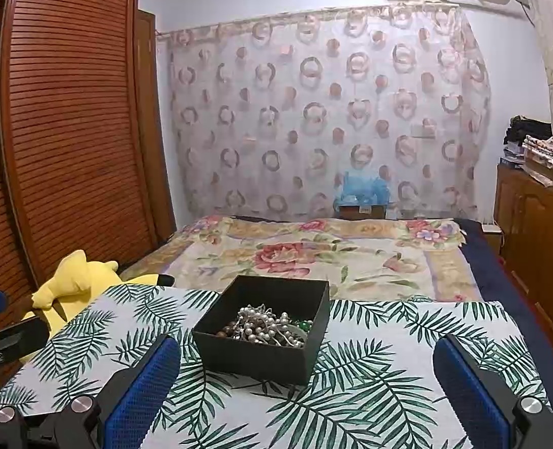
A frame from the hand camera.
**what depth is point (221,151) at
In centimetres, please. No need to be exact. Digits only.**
231

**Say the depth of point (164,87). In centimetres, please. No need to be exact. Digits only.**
226

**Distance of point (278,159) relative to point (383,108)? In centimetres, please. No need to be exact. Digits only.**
83

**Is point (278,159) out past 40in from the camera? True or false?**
true

